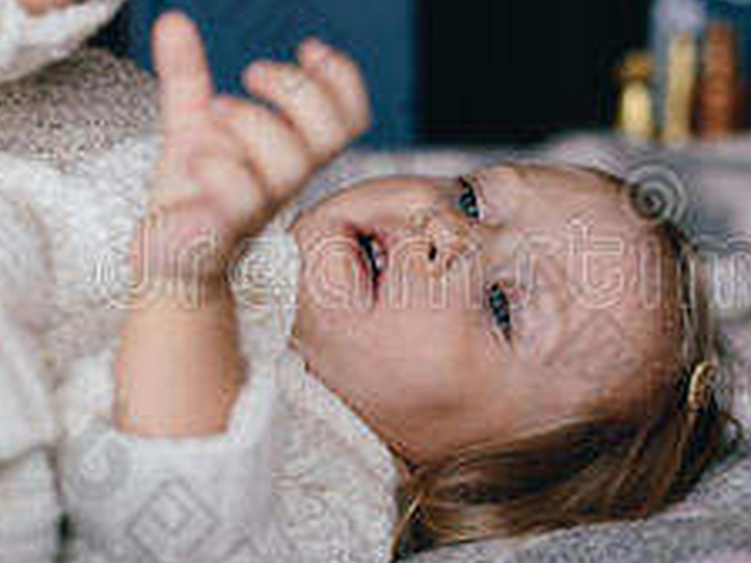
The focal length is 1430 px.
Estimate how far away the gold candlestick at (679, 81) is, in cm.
196.1
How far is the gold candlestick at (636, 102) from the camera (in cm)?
194.4
